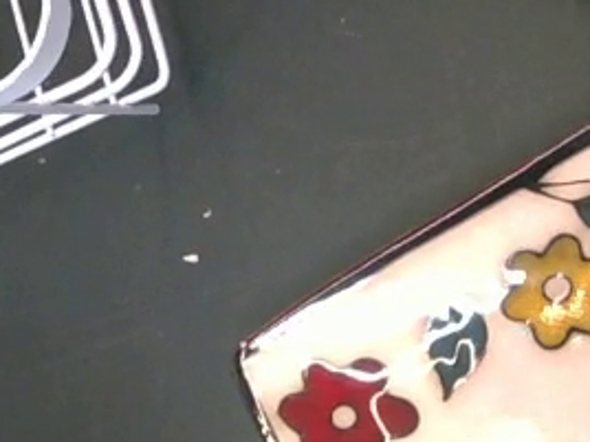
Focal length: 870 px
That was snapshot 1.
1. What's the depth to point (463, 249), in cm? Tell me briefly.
From the lens, point (463, 249) is about 27.6 centimetres away.
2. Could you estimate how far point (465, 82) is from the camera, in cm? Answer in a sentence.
From where the picture was taken, point (465, 82) is about 29.4 centimetres away.
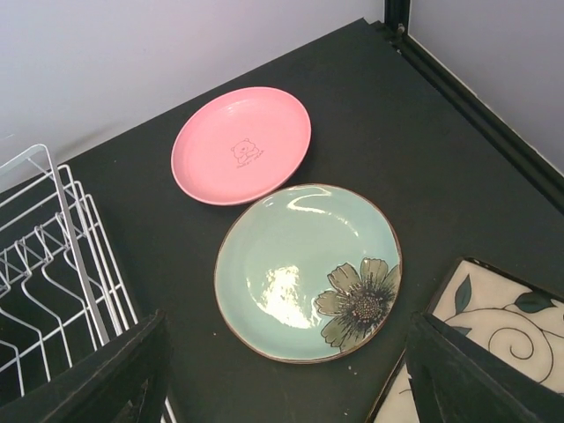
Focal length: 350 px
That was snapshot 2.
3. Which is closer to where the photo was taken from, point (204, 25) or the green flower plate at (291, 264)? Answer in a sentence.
In this photo, of point (204, 25) and the green flower plate at (291, 264), the one closer to the camera is the green flower plate at (291, 264).
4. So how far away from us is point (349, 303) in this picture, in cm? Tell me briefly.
The camera is separated from point (349, 303) by 34.7 centimetres.
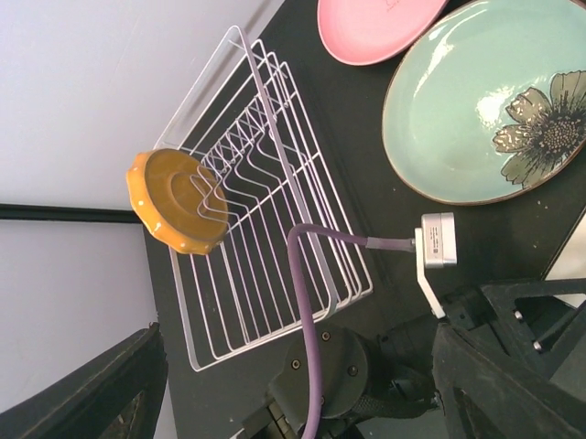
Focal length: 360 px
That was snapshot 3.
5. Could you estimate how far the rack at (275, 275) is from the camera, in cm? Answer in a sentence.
The range from the camera to the rack at (275, 275) is 57.2 centimetres.
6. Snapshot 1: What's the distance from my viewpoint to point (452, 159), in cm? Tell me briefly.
Along the camera's viewing axis, point (452, 159) is 29.4 centimetres out.
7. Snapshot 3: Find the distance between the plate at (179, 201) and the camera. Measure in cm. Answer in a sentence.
Judging by eye, the plate at (179, 201) is 55.7 centimetres from the camera.
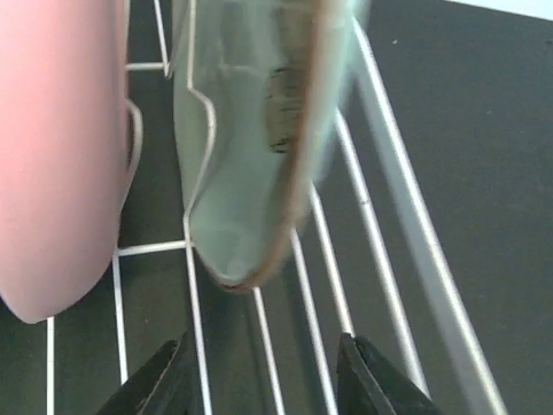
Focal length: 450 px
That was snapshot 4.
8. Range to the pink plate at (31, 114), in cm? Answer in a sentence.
Relative to the camera, the pink plate at (31, 114) sits at a depth of 8.0 centimetres.
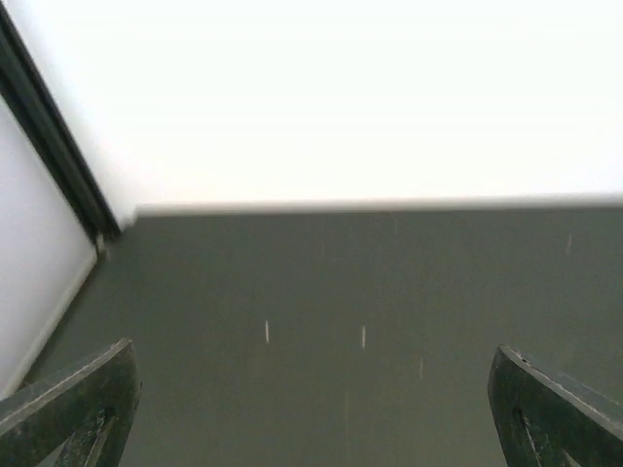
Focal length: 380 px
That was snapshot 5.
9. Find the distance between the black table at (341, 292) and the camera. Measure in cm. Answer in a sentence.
Judging by eye, the black table at (341, 292) is 35.2 centimetres from the camera.
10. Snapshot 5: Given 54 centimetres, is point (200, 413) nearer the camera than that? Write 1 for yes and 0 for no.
1
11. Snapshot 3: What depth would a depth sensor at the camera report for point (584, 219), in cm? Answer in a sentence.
The estimated depth of point (584, 219) from the camera is 28.3 centimetres.
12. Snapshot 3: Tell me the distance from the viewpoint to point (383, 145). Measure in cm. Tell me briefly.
The depth of point (383, 145) is 43.5 centimetres.
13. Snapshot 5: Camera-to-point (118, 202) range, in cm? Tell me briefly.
The depth of point (118, 202) is 47.6 centimetres.
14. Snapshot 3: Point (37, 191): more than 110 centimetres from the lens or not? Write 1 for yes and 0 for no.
0
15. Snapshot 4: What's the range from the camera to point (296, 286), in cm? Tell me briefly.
The photo places point (296, 286) at a depth of 23.3 centimetres.
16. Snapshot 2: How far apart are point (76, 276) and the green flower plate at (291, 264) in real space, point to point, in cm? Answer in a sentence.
The green flower plate at (291, 264) lies at a distance from point (76, 276) of about 29.6 centimetres.
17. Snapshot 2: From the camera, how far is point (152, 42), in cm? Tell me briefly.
Point (152, 42) sits 48.7 centimetres from the camera.
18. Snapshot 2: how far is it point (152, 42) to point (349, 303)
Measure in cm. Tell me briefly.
The Euclidean distance from point (152, 42) to point (349, 303) measures 44.0 centimetres.
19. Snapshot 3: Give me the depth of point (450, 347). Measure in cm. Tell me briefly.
Along the camera's viewing axis, point (450, 347) is 8.3 centimetres out.
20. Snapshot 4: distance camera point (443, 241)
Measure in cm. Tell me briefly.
The depth of point (443, 241) is 26.1 centimetres.
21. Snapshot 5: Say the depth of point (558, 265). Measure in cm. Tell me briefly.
The scene depth at point (558, 265) is 35.8 centimetres.
